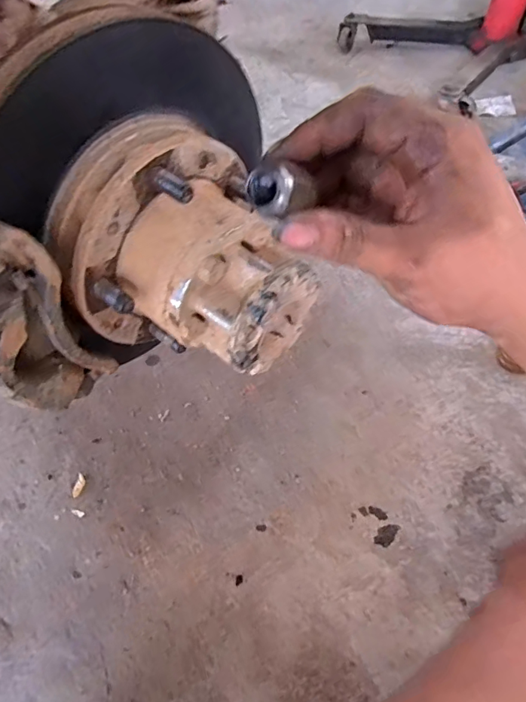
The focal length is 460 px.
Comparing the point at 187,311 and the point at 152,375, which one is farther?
the point at 152,375

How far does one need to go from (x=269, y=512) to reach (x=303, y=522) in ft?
0.174

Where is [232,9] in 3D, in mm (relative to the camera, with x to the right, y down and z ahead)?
(-126, -1425, 1931)

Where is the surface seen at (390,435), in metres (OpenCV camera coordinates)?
(0.212, 0.140, 0.769)

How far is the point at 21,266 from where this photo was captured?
27.4 centimetres

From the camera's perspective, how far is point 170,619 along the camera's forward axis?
62.3 centimetres

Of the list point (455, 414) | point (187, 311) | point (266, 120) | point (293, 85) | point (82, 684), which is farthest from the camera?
point (293, 85)

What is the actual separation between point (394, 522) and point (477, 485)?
0.145 metres

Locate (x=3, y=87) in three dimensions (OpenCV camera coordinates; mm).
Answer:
(-141, -143, 251)

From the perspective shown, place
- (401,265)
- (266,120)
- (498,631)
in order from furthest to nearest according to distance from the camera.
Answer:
(266,120) > (498,631) > (401,265)

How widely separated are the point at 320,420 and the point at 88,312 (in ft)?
1.756

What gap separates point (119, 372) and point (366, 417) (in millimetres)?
449

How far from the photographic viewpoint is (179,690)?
57.6 cm

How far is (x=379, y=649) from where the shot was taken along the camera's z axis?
0.594 metres

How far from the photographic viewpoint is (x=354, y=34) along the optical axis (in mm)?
1602

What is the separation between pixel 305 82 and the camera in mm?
1534

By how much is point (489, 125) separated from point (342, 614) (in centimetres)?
133.1

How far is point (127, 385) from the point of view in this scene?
83.8 centimetres

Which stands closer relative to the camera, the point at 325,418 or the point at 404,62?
the point at 325,418

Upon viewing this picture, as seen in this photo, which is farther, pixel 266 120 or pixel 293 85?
pixel 293 85

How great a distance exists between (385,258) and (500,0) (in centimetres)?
178.6

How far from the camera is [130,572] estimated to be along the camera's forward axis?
2.159 ft

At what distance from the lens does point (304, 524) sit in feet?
2.270
